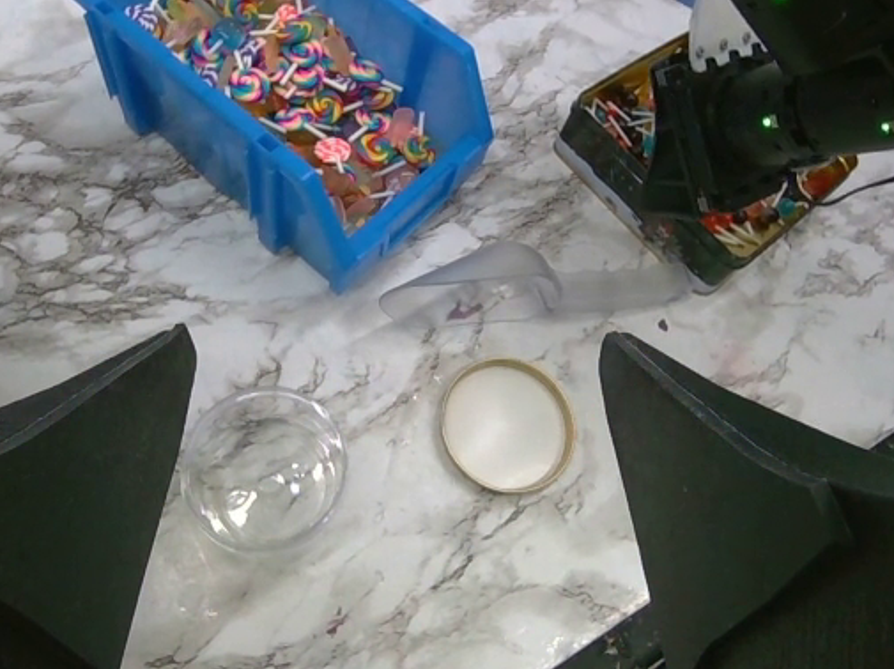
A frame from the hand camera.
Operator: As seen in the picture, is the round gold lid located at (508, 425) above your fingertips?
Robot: No
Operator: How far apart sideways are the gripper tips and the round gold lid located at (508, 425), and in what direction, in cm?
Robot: 5.8 centimetres to the right
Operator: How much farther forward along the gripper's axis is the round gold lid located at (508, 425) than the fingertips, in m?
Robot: Around 0.120 metres
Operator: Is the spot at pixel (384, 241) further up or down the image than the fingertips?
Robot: Up
